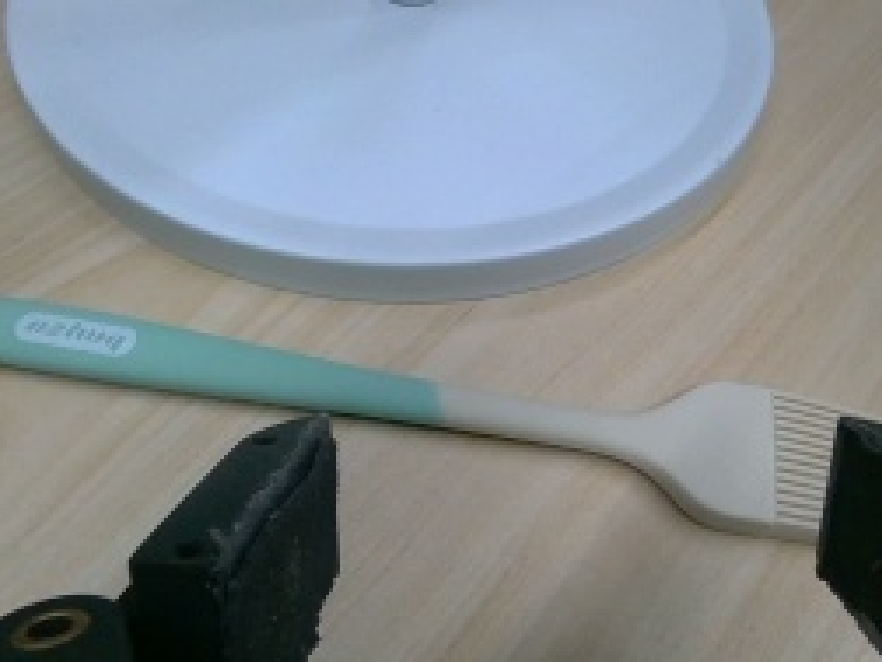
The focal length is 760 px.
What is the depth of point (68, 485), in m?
0.145
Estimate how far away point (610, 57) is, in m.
0.210
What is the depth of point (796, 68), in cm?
23.2
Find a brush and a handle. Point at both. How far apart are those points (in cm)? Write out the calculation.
Brush: at (733, 443), depth ~ 15.4 cm
Handle: at (22, 334), depth ~ 15.2 cm
Difference in the image plane ~ 14.5 cm
Depth difference = 15.4 - 15.2 = 0.2 cm
Straight-line distance = sqrt(difference in the image plane**2 + depth difference**2) = sqrt(14.5**2 + 0.2**2) = 14.5 cm
